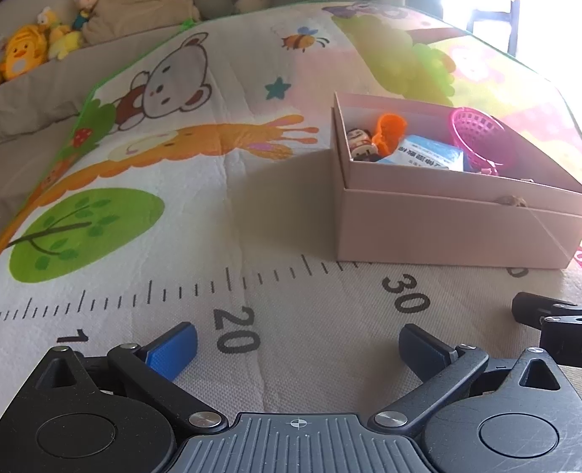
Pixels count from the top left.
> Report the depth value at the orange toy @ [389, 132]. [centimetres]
roughly 31.8cm
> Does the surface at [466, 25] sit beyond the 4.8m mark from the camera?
no
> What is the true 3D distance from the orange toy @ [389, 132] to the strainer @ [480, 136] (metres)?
roughly 0.104m
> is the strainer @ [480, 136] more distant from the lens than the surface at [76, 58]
no
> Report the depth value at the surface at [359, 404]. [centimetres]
roughly 12.3cm
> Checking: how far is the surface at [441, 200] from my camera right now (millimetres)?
roughly 165mm
